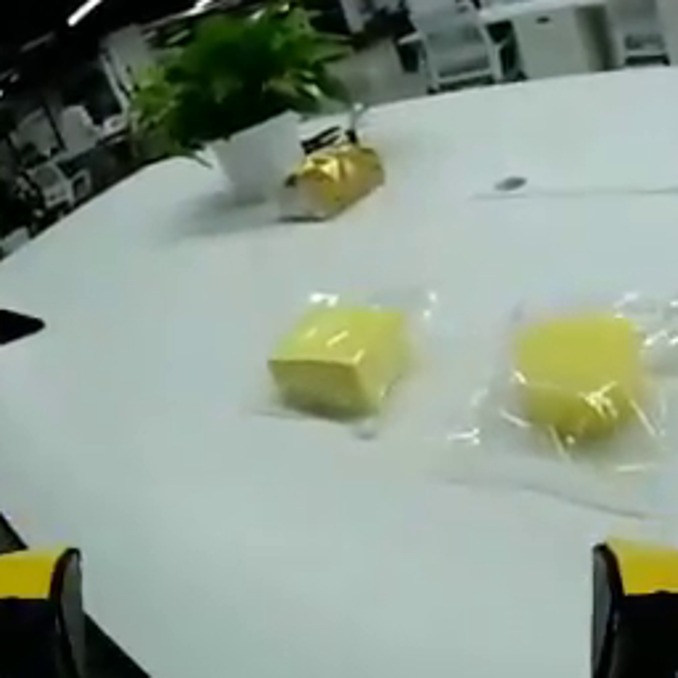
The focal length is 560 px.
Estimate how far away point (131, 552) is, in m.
0.335
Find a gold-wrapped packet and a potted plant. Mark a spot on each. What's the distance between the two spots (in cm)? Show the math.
Gold-wrapped packet: at (335, 178), depth ≈ 73.5 cm
Potted plant: at (234, 86), depth ≈ 78.8 cm
Gap in the image plane ≈ 22.2 cm
Depth gap = 78.8 − 73.5 = 5.3 cm
Total distance = √(gap in the image plane² + depth gap²) = √(22.2² + 5.3²) = 22.8 cm
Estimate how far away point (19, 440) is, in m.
0.525
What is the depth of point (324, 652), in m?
0.233
